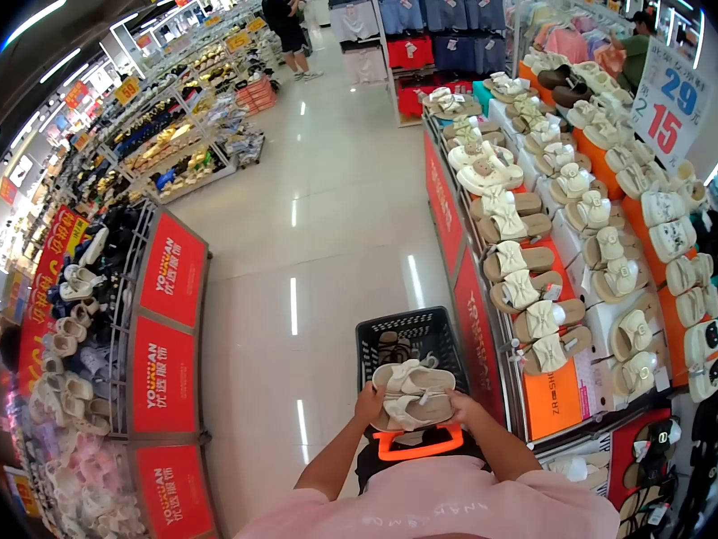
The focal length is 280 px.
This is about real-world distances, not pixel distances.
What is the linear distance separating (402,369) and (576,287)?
0.579 m

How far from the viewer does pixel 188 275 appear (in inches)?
68.91

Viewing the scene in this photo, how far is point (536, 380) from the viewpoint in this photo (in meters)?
0.595

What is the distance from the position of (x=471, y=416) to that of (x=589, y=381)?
409 mm

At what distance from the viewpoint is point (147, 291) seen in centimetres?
131.4

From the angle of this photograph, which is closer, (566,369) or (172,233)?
(566,369)

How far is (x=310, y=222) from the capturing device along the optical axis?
2172 millimetres

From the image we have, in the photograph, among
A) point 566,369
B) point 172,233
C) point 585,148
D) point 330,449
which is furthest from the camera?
point 172,233

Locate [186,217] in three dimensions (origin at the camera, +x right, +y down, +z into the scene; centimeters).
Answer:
(-173.9, -52.2, 235.1)

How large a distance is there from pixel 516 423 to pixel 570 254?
51.7 centimetres

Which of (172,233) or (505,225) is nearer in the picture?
(505,225)

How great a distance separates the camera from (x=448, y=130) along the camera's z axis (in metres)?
0.996

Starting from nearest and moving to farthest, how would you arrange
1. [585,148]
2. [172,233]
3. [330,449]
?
[330,449]
[585,148]
[172,233]

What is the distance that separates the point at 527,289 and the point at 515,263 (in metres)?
0.081

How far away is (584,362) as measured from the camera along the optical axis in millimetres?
576

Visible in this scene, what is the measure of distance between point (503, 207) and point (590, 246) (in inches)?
11.51

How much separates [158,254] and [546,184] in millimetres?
2064

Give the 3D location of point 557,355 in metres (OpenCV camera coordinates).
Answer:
(0.502, 0.217, 0.542)

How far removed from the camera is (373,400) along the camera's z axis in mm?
662

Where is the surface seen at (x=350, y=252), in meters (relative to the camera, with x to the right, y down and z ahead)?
(-0.068, -0.132, 2.199)

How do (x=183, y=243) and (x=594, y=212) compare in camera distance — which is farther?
(x=183, y=243)

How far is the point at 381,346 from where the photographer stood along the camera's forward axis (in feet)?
4.103

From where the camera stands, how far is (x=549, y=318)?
0.579m
